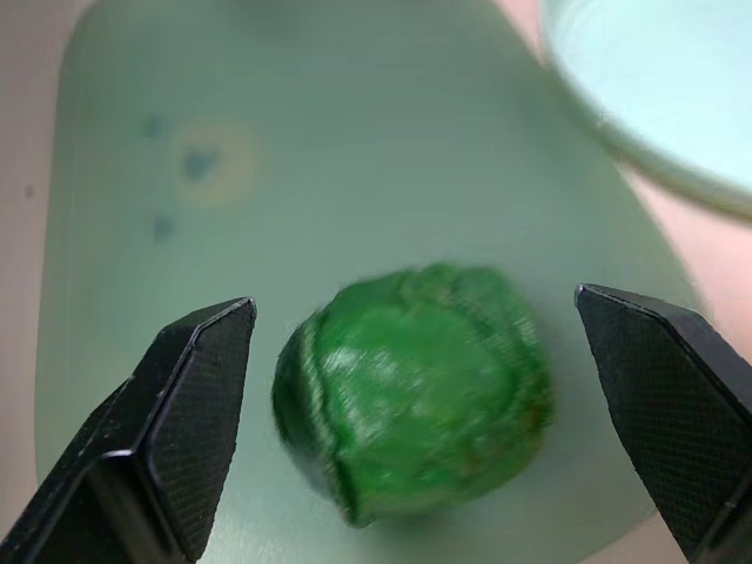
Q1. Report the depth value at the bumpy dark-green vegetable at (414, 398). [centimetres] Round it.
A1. 10 cm

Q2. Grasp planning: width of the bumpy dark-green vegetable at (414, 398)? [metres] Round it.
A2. 0.06 m

